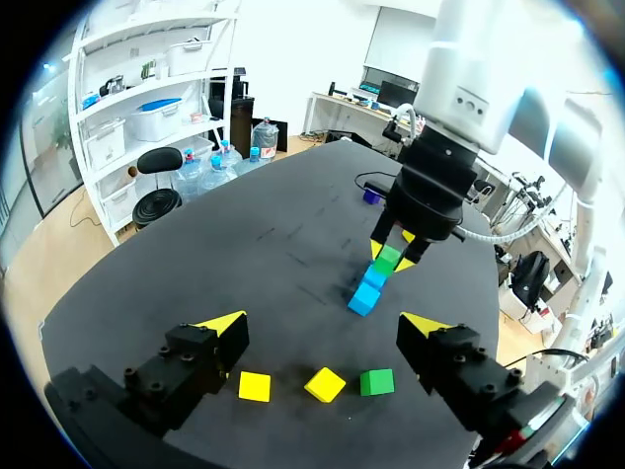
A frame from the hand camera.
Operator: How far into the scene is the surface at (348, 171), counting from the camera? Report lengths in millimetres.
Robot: Somewhere near 582mm.
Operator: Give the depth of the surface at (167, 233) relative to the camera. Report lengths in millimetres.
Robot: Approximately 306mm.
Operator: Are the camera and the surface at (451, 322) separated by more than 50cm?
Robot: no
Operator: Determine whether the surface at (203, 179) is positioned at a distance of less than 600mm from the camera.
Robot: no
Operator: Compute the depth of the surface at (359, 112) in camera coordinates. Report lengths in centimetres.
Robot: Close to 277.5cm.
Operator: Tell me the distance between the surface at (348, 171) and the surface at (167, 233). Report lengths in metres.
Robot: My estimate is 0.490m.
